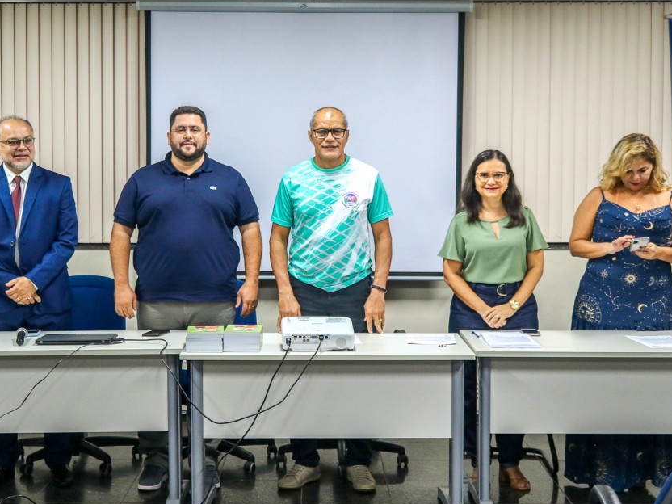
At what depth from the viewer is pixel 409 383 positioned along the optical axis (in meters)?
3.15

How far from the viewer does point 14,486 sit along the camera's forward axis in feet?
11.8

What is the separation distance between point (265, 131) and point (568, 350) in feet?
7.97

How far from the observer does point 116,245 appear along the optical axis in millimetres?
3681

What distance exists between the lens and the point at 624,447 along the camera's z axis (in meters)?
3.48

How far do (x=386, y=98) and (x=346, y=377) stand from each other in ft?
7.13

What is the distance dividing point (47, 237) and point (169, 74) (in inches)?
60.1

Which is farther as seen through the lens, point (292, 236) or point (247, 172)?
point (247, 172)

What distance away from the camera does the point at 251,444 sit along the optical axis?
4013 millimetres

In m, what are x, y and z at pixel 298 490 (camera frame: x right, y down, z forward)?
(-0.17, 1.10, 3.57)

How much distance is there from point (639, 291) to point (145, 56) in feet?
10.2

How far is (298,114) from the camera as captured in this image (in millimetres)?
4751

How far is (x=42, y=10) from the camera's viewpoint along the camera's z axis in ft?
15.4

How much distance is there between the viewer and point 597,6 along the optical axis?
4.78 metres

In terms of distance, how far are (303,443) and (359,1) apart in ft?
8.65

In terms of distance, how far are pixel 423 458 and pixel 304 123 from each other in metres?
2.11

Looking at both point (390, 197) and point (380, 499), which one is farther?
point (390, 197)

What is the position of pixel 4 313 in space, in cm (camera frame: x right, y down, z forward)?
(-155, 29, 356)

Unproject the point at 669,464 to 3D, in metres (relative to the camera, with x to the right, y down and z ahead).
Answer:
(1.47, 0.93, 3.46)

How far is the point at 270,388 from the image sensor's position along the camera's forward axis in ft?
10.3

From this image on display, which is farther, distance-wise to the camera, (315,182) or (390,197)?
(390,197)
